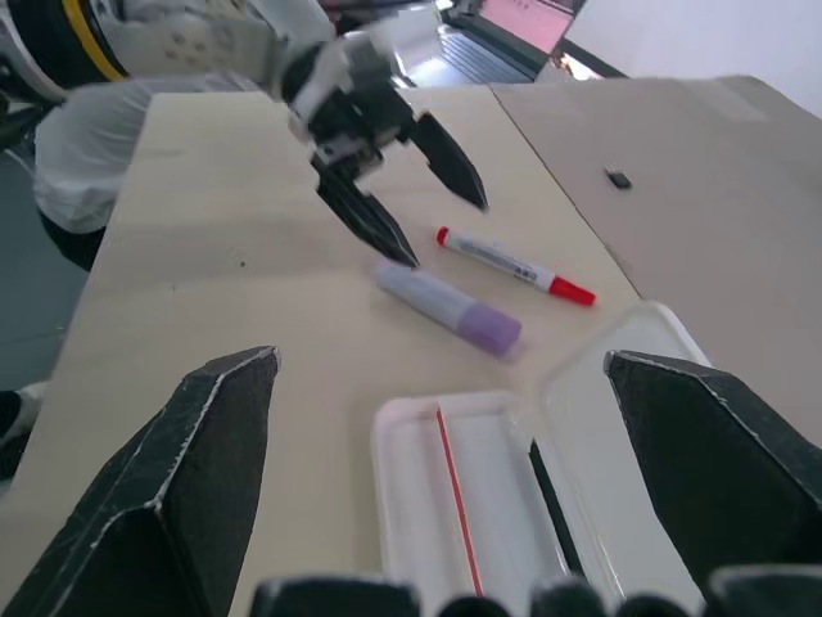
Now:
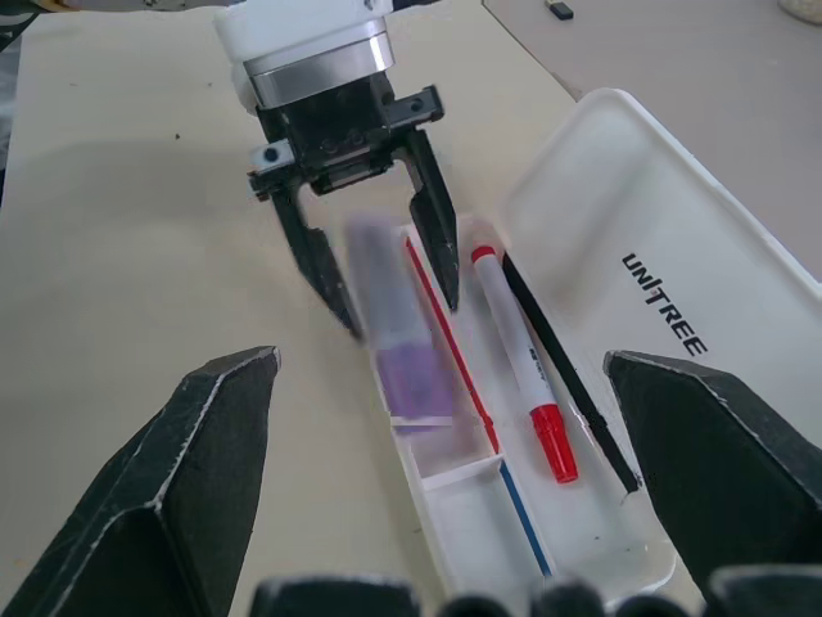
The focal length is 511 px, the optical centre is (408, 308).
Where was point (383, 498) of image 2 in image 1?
out of view
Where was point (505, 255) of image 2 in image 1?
[533, 440]
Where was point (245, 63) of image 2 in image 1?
moved
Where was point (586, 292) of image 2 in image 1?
[610, 504]
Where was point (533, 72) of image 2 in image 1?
[586, 240]
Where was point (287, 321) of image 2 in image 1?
[309, 476]
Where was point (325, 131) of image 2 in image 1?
moved
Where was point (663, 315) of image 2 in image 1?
hidden
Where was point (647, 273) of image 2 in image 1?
hidden
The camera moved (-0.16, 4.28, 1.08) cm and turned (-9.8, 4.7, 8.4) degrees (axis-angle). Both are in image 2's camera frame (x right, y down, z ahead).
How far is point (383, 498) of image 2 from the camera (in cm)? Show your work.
Same point in image 1: out of view, so can't triangulate
Depth by eye ≈ 21.1 cm
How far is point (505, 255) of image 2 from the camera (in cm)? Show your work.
Same point in image 1: (533, 440)
Lens distortion: small
With the camera's turn undone = (533, 440) rotated by (9.8, -4.7, -8.4) degrees = (498, 333)
Parallax in y = 333 - 255 = 78 px
Pixels from centre = 333 - 308 = 25 px
Depth = (focal length × move down - pixels from centre × move ahead) / parallax = (511 × 4.28 - 25 × 1.08) / 78 = (2187.08 - 27) / 78 = 2160.08 / 78 = 27.7 cm
